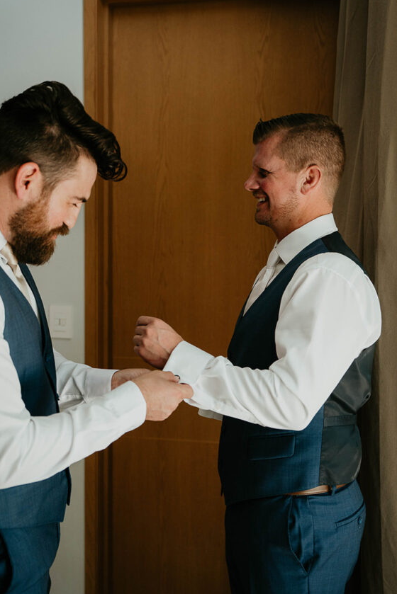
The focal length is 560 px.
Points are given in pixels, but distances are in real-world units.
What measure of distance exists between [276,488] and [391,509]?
0.36 m

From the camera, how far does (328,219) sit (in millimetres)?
1488

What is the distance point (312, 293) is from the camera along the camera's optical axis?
1.29m

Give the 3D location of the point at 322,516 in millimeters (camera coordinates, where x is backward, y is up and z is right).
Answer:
(-1370, -531, 299)

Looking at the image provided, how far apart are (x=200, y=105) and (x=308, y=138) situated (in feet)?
2.91

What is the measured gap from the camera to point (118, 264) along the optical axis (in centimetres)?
236

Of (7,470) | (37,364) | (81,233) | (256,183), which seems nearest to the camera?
(7,470)

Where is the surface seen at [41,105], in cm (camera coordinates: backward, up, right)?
(-118, 40, -33)

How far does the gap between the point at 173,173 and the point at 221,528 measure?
4.87ft

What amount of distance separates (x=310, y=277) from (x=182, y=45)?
1.39 metres

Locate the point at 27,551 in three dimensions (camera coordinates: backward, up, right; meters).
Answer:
(-1.17, -0.53, -0.36)

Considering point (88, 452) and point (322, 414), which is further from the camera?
point (322, 414)

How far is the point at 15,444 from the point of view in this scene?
3.27 ft

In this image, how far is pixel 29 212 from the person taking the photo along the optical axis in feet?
3.98

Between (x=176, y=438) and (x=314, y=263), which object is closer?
(x=314, y=263)

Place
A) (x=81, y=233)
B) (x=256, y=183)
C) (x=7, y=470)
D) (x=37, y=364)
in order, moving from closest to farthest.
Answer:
(x=7, y=470) < (x=37, y=364) < (x=256, y=183) < (x=81, y=233)

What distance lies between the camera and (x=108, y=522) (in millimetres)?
2388

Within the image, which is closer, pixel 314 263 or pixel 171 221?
pixel 314 263

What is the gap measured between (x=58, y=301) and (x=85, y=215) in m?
0.37

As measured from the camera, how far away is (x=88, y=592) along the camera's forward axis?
2.29 meters

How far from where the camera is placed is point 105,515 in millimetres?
2355

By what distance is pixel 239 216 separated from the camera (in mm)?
2264

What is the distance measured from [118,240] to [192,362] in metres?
1.13
